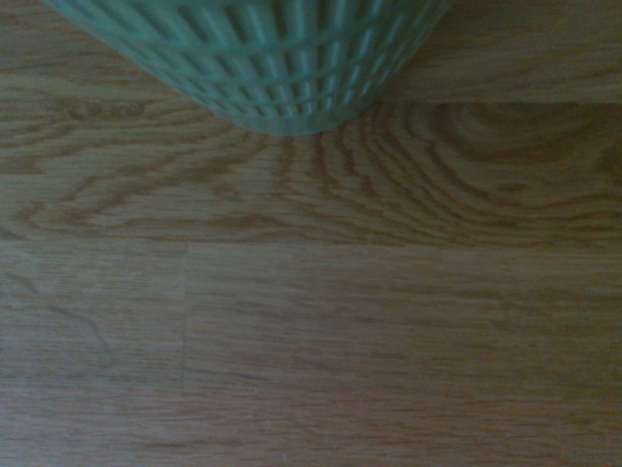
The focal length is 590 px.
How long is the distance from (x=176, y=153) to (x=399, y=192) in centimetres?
8.1

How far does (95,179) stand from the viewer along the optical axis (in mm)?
211

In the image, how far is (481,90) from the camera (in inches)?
8.21

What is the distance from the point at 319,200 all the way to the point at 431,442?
92mm

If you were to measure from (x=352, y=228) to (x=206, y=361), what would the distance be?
69 millimetres

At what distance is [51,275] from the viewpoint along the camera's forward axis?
8.24 inches

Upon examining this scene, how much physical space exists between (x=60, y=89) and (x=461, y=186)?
0.146 meters

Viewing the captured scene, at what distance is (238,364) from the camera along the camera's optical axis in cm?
20.6

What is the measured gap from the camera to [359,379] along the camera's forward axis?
205 mm

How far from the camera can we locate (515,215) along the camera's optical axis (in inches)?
8.11

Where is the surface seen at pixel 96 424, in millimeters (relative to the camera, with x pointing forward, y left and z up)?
(206, 75, -68)

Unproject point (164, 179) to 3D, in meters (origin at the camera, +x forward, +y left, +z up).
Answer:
(0.210, 0.052, 0.017)

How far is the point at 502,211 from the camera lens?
20.6 centimetres

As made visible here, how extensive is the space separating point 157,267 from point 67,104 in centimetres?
6.7

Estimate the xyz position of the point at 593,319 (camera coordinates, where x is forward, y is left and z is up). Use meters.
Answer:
(0.204, -0.096, -0.031)

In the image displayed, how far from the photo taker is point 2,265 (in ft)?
0.688

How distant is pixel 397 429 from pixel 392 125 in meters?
0.106

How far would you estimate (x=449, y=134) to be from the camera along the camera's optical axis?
208 millimetres
